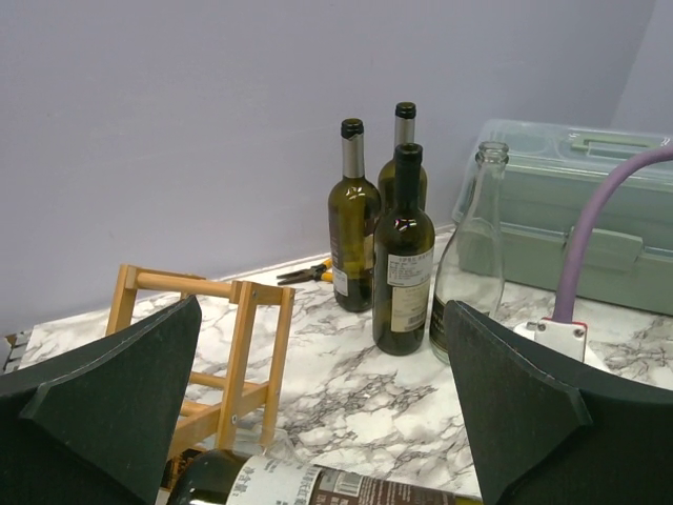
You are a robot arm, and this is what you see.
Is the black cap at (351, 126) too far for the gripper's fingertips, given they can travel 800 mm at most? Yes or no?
No
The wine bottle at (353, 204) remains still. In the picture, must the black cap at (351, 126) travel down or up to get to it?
Down
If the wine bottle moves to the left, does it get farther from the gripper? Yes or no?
No
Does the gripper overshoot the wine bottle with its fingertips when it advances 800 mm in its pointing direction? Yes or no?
Yes
